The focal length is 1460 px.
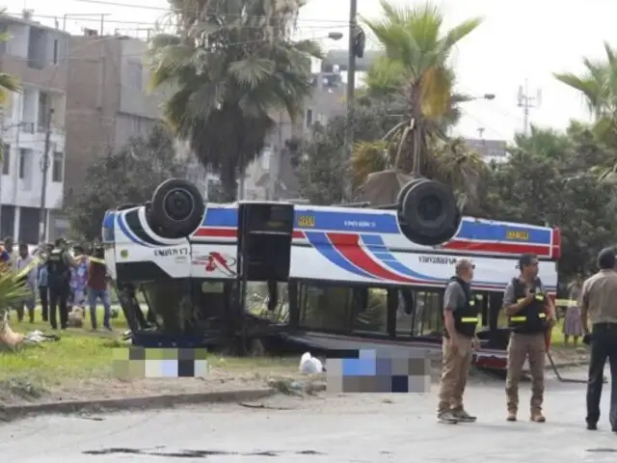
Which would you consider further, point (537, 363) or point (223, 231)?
point (223, 231)

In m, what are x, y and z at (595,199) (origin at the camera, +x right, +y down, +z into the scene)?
(6.73, -0.76, 34.38)

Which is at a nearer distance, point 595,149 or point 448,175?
point 448,175

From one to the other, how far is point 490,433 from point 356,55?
880 inches

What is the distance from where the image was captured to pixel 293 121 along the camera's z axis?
37000mm

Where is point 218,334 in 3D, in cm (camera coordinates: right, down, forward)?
(-138, 157, 2241)

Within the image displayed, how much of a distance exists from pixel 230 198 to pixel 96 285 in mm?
11200

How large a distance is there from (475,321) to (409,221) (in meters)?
6.66

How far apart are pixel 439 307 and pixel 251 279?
2873 mm

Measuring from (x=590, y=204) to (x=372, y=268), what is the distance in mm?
13940

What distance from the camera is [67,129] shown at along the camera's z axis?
221 ft

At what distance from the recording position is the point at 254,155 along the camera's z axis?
124ft

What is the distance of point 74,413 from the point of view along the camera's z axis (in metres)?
15.2

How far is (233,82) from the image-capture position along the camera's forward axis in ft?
118

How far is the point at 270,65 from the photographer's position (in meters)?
36.1

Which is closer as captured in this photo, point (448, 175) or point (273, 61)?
point (448, 175)

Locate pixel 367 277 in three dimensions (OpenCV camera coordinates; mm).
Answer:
(881, 680, 21750)

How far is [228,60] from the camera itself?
119 feet

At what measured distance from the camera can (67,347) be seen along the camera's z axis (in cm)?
2272

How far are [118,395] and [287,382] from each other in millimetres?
2958

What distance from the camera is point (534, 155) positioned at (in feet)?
116

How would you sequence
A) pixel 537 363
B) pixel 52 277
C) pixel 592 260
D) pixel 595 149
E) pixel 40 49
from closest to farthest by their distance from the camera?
pixel 537 363 < pixel 52 277 < pixel 592 260 < pixel 595 149 < pixel 40 49

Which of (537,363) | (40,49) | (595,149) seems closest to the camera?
(537,363)
